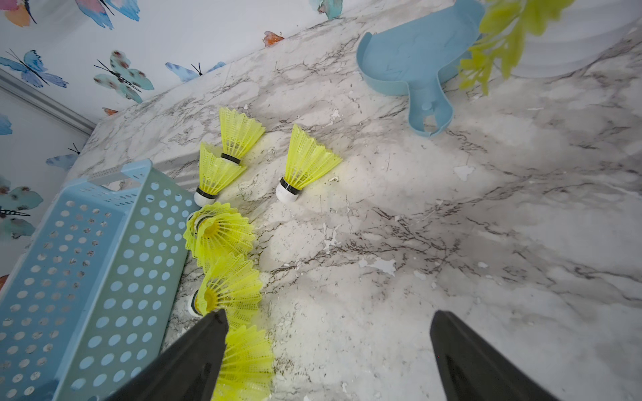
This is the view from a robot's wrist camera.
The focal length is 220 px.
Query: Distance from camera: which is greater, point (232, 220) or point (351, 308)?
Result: Point (232, 220)
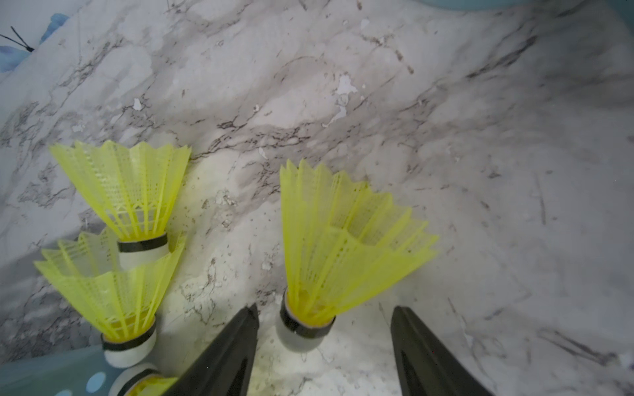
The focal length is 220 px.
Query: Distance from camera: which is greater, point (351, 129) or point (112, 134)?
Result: Point (112, 134)
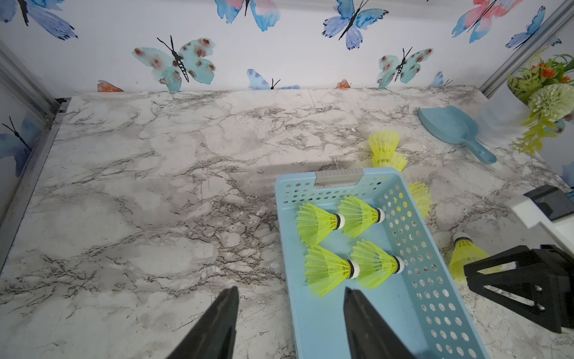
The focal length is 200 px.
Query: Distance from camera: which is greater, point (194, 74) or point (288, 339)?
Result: Point (194, 74)
